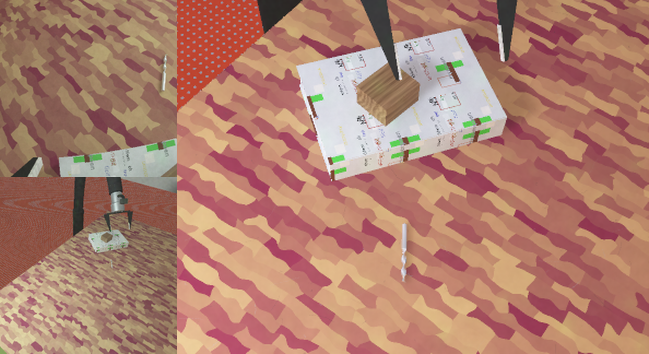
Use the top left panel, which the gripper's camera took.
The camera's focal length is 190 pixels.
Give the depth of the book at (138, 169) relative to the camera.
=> 20 centimetres.
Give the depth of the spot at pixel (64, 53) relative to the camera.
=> 33 centimetres.
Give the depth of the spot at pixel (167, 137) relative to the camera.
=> 24 centimetres.
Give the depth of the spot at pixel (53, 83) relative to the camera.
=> 31 centimetres.
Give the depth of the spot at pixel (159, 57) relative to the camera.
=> 29 centimetres.
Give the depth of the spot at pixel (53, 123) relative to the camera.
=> 28 centimetres.
